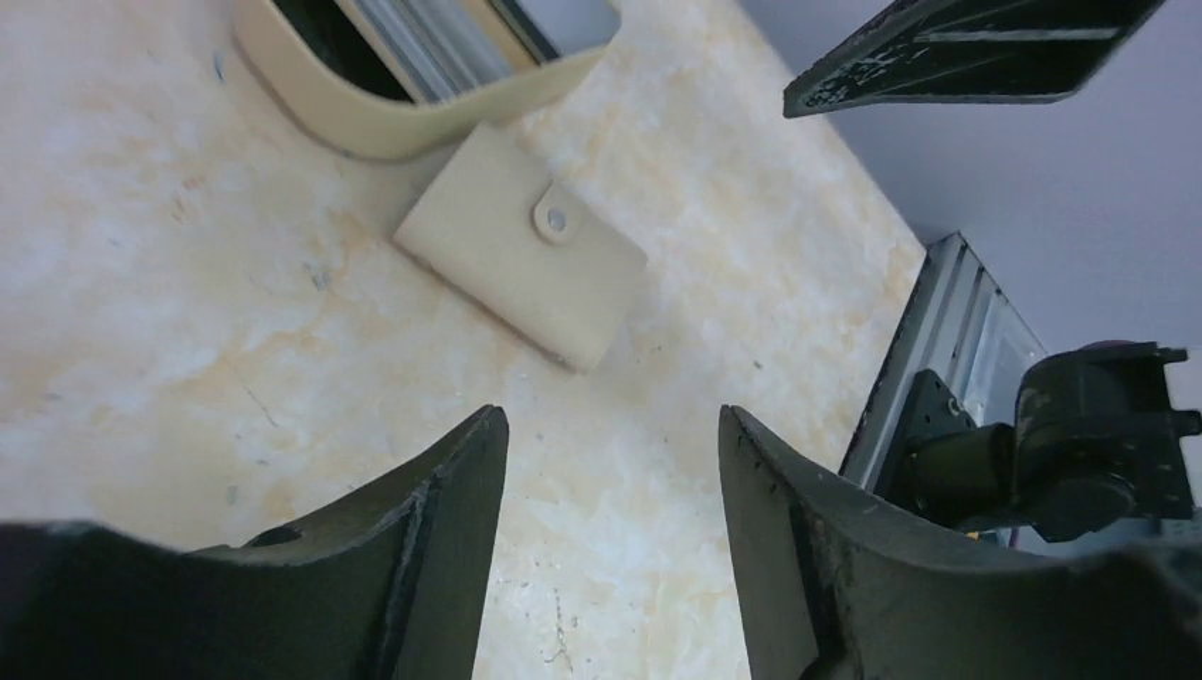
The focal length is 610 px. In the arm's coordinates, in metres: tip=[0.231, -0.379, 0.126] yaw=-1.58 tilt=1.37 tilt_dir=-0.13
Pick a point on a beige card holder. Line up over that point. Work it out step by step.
Beige card holder: pixel (498, 227)
Spot straight below the gripper: (451, 505)
Offset right in the picture ≈ -0.003 m
Offset up in the picture ≈ 0.116 m
Picture right, in the arm's axes = (cos(yaw), sin(yaw)) = (cos(-1.58), sin(-1.58)) = (-0.009, -1.000)
Picture up, in the arm's axes = (-sin(yaw), cos(yaw)) = (1.000, -0.009)
Move = offset right × picture right + offset up × picture up = -0.003 × (-0.009, -1.000) + 0.116 × (1.000, -0.009) = (0.116, 0.002) m
New position = tip + move = (0.231, -0.379) + (0.116, 0.002) = (0.347, -0.377) m
Length of the move = √(0.116² + 0.002²) = 0.116 m
Lined up before moving (within 0.02 m)? 0.116 ≥ 0.02, so no
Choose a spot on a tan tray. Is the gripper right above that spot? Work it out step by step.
Tan tray: pixel (373, 126)
Spot straight below the gripper: (451, 505)
Offset right in the picture ≈ -0.062 m
Offset up in the picture ≈ 0.135 m
Picture right, in the arm's axes = (cos(yaw), sin(yaw)) = (cos(-1.58), sin(-1.58)) = (-0.009, -1.000)
Picture up, in the arm's axes = (-sin(yaw), cos(yaw)) = (1.000, -0.009)
Move = offset right × picture right + offset up × picture up = -0.062 × (-0.009, -1.000) + 0.135 × (1.000, -0.009) = (0.136, 0.061) m
New position = tip + move = (0.231, -0.379) + (0.136, 0.061) = (0.367, -0.318) m
Length of the move = √(0.136² + 0.061²) = 0.149 m
Lined up (within 0.02 m)? 0.149 ≥ 0.02, so no
